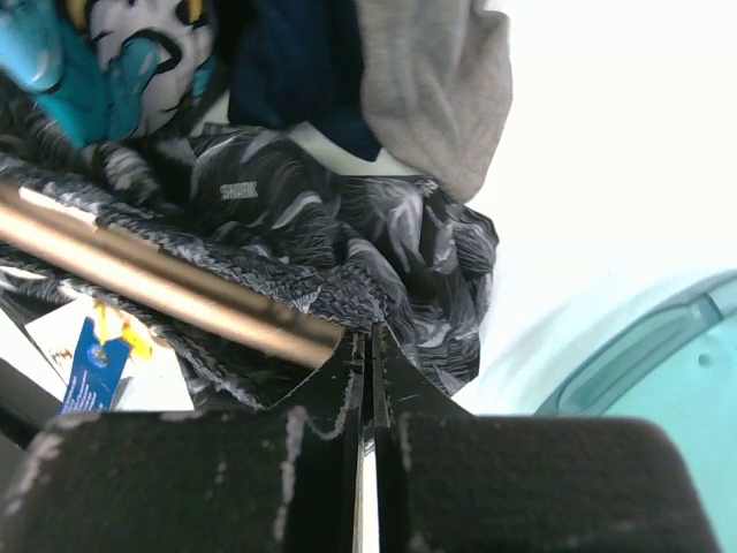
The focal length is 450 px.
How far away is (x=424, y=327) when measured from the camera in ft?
0.783

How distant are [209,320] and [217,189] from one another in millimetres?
90

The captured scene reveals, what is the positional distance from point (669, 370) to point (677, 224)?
103 mm

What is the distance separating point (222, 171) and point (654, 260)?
28.3 cm

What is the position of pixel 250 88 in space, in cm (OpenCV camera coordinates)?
(-8.0, -12.4, 29.6)

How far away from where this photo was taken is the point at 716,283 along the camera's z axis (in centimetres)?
21.7

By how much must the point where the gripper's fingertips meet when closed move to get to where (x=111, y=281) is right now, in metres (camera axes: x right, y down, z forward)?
(-0.104, -0.014, 0.030)

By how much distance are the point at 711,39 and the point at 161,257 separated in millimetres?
382

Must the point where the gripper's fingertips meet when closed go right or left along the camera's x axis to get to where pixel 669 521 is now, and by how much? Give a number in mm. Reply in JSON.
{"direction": "right", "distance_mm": 21}

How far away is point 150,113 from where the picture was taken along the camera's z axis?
0.242 meters

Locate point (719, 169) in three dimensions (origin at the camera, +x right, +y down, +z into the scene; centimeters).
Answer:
(24.0, -7.2, 30.5)

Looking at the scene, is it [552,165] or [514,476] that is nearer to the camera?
[514,476]

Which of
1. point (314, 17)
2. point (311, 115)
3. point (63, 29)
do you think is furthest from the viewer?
point (311, 115)

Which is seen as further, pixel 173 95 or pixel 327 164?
pixel 327 164

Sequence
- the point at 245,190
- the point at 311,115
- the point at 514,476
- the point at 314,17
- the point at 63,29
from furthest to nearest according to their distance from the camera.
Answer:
the point at 311,115 → the point at 245,190 → the point at 314,17 → the point at 63,29 → the point at 514,476

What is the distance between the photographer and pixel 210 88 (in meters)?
0.318

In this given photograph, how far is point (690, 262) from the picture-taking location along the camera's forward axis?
30.1cm

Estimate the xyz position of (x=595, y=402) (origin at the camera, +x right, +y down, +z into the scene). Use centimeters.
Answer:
(10.9, 6.2, 21.6)

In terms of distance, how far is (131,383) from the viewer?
28.2 cm

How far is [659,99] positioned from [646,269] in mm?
119

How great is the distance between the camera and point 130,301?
0.610 feet

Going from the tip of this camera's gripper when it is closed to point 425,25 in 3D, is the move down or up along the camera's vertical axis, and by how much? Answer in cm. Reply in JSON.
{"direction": "up", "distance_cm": 12.3}

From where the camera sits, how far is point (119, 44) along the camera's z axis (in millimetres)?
192

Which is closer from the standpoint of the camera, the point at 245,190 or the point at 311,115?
the point at 245,190

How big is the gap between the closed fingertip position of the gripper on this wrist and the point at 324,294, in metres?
0.033

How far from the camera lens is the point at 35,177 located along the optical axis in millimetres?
186

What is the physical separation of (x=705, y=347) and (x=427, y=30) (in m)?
0.241
